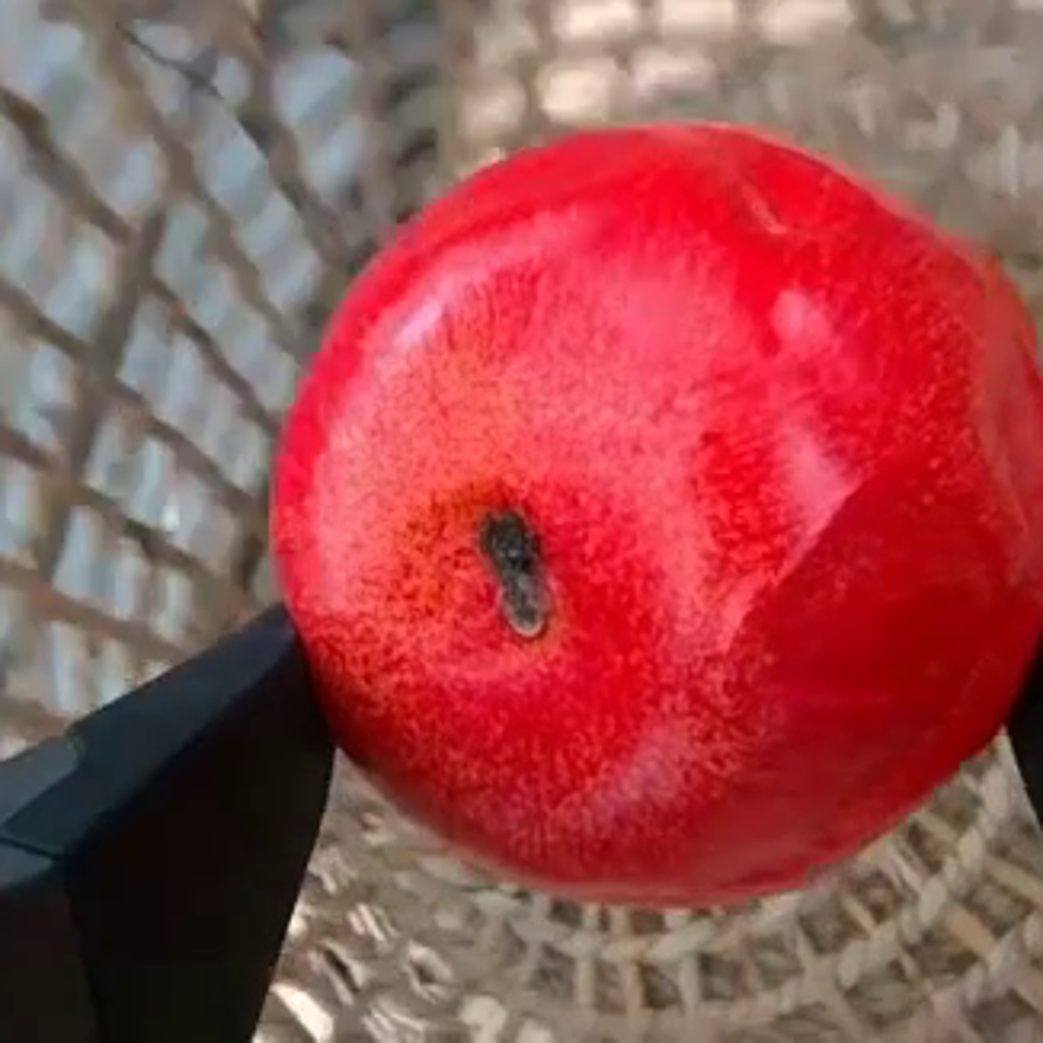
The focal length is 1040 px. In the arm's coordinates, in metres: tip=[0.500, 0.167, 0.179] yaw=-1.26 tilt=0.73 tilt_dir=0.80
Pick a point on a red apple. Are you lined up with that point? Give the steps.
Red apple: pixel (670, 500)
Where the gripper would land if lowered vertically: (680, 657)
Gap right in the picture ~ 0.012 m
Gap up in the picture ~ 0.007 m
Picture right, in the arm's axes = (cos(yaw), sin(yaw)) = (cos(-1.26), sin(-1.26)) = (0.306, -0.952)
Picture up, in the arm's axes = (-sin(yaw), cos(yaw)) = (0.952, 0.306)
Move = gap right * picture right + gap up * picture up = 0.012 * (0.306, -0.952) + 0.007 * (0.952, 0.306) = (0.010, -0.009) m
Target = tip + move = (0.500, 0.167) + (0.010, -0.009) = (0.510, 0.158) m
Length of the move = sqrt(0.010**2 + (-0.009)**2) = 0.013 m
Lined up (within 0.02 m)? 0.013 < 0.02, so yes
